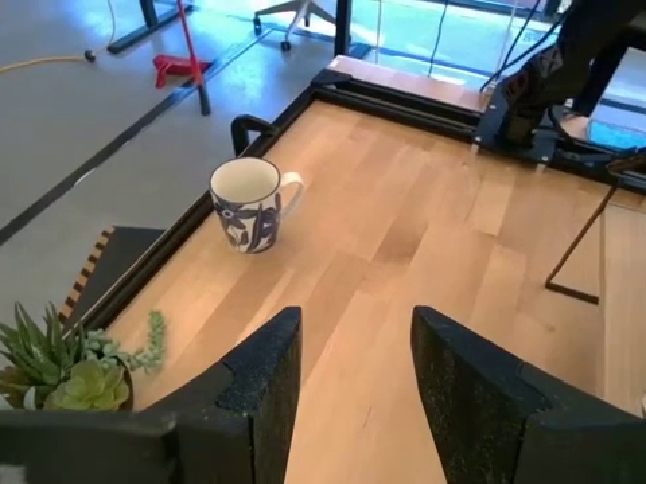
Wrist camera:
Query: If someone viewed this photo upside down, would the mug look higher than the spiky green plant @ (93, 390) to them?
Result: no
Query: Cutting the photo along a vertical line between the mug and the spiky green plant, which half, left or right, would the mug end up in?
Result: right
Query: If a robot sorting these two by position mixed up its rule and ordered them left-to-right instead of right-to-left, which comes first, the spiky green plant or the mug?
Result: the spiky green plant
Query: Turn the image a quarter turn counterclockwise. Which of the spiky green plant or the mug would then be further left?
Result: the mug
